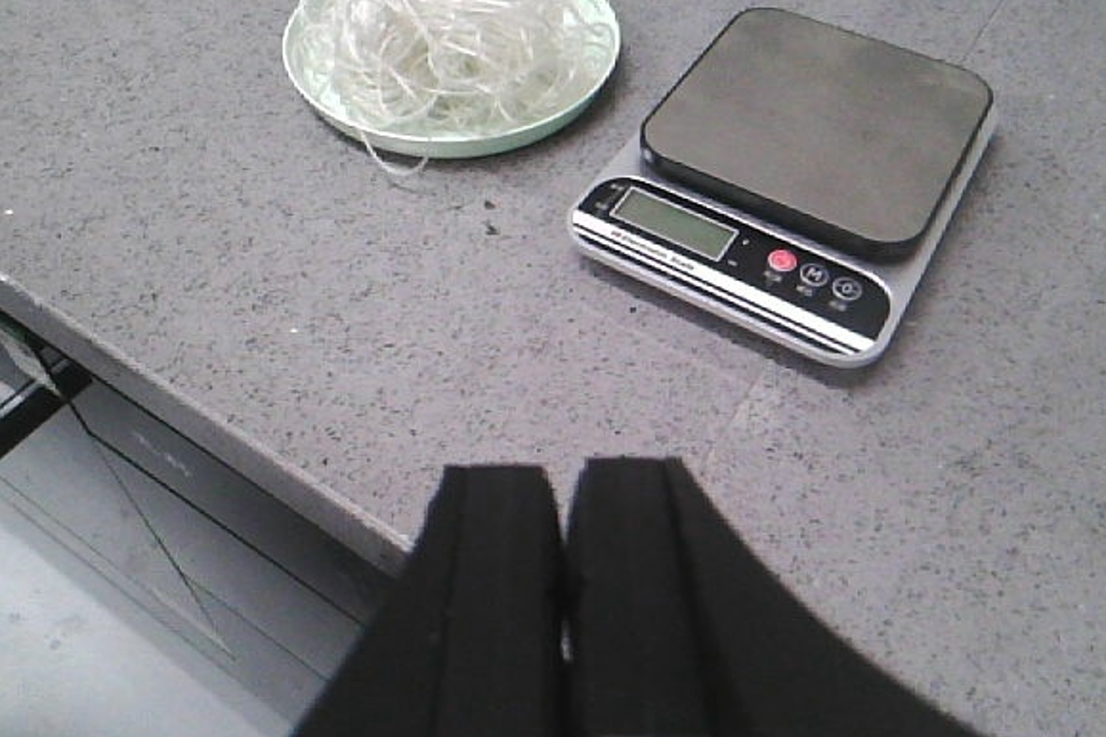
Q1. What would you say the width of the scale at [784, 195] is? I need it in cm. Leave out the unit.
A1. 14.1

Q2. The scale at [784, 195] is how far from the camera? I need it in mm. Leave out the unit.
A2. 414

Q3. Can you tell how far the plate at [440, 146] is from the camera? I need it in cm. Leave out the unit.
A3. 46.3

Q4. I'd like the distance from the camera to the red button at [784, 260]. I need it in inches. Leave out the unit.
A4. 16.0

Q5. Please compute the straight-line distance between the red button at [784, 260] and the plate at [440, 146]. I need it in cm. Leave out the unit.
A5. 17.4

